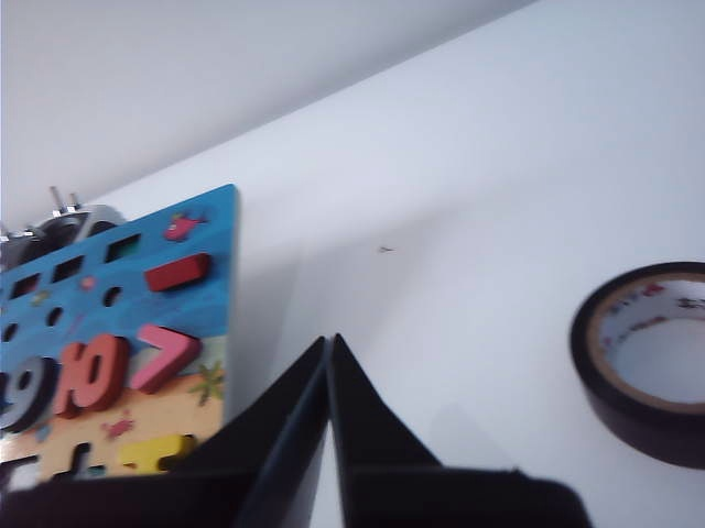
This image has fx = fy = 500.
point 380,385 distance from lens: 8.9 in
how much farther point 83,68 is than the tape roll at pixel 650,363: 15.9 in
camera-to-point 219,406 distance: 8.9 in
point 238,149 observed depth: 22.0 in
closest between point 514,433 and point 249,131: Point 514,433
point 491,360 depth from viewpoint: 8.2 in
